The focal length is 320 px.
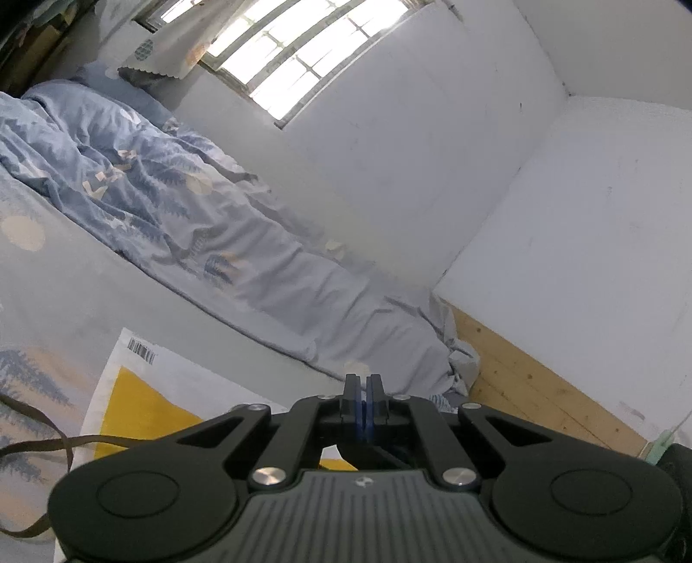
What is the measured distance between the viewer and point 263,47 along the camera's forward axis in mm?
1088

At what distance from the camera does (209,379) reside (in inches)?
13.56

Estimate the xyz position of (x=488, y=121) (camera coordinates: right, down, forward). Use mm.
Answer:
(731, -1063, 1577)

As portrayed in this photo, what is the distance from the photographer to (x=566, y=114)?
169.5cm

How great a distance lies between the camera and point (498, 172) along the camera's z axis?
5.693ft

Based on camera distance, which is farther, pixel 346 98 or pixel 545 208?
pixel 545 208

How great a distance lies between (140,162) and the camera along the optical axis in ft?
2.061

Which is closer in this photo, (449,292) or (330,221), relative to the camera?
(330,221)

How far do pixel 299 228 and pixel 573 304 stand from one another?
116.5 centimetres

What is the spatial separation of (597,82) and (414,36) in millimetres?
1408

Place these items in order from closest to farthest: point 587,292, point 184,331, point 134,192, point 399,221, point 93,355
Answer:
point 93,355, point 184,331, point 134,192, point 587,292, point 399,221

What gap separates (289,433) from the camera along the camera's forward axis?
0.079 metres

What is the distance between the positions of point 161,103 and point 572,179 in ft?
6.736

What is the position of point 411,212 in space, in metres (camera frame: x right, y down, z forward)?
(0.247, -0.466, 1.601)

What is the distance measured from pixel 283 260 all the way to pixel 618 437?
121.4 centimetres

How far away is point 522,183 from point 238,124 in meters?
1.618

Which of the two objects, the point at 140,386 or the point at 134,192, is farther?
the point at 134,192

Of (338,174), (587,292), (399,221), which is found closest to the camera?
(587,292)

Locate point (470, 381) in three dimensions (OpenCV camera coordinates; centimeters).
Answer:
(40.9, 29.8, 116.6)

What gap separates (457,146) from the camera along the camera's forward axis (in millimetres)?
1567

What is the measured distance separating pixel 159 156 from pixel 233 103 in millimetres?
578

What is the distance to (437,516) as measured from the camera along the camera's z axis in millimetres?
47

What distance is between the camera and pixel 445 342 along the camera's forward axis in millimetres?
1295
